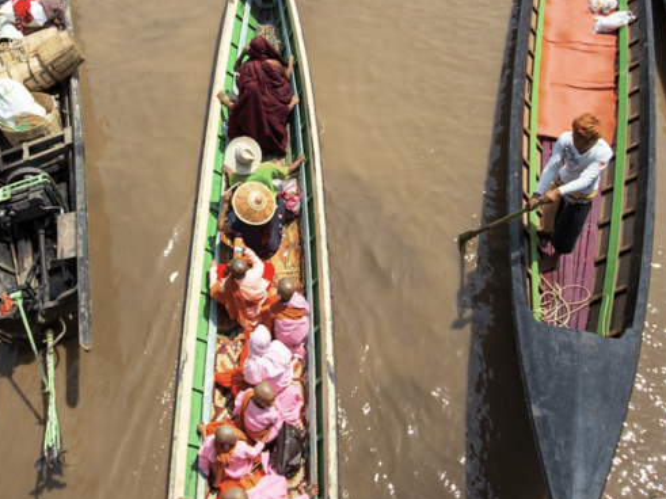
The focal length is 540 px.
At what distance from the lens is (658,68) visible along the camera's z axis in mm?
8705

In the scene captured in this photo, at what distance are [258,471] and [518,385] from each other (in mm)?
2903

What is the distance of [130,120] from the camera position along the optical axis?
8.08 m

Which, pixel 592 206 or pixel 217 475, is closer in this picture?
pixel 217 475

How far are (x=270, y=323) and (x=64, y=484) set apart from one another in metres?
2.67

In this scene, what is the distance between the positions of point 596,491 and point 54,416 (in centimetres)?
463

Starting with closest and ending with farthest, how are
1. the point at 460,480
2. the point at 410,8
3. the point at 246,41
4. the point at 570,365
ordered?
the point at 570,365 < the point at 460,480 < the point at 246,41 < the point at 410,8

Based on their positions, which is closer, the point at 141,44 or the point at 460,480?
the point at 460,480

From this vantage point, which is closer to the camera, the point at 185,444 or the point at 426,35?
the point at 185,444

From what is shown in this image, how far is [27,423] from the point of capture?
5600mm

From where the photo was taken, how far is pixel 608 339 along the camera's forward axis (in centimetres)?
471

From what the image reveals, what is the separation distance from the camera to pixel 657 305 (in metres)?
6.58

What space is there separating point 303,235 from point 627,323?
3182 mm

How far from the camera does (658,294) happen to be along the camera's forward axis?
6649mm

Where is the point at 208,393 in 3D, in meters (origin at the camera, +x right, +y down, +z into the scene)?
(-1.24, 1.41, 5.24)

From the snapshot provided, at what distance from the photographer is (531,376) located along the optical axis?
4.69 meters

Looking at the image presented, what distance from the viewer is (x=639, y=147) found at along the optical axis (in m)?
6.21

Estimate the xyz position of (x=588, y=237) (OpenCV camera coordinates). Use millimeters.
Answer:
(2644, -134, 6047)

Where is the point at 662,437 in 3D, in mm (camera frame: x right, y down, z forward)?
(3216, 1846, 5848)

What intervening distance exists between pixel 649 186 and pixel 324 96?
176 inches

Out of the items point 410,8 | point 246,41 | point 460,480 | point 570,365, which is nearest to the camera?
point 570,365

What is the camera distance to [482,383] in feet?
19.7

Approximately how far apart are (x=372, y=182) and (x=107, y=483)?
15.7ft
